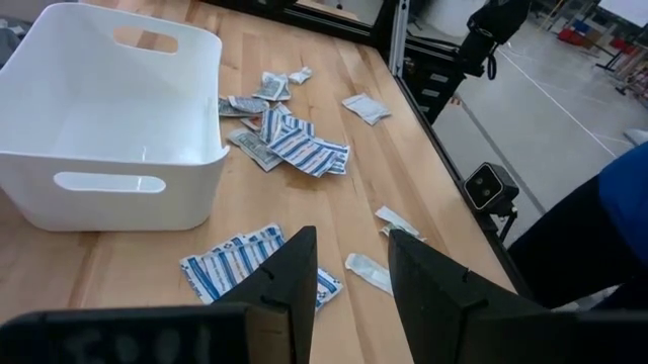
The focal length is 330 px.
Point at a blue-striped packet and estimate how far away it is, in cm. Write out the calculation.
Location: (307, 155)
Edges: (280, 137), (329, 168)
Span in pixels = √((329 − 280)² + (168 − 137)²) = 58 px
True span ≈ 6.4 cm
Distance = focal length × true span ÷ span in pixels = 330 × 6.4 ÷ 58 = 36.4 cm
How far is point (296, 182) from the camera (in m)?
0.336
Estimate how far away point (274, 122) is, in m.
0.377
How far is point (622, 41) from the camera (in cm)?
384.6
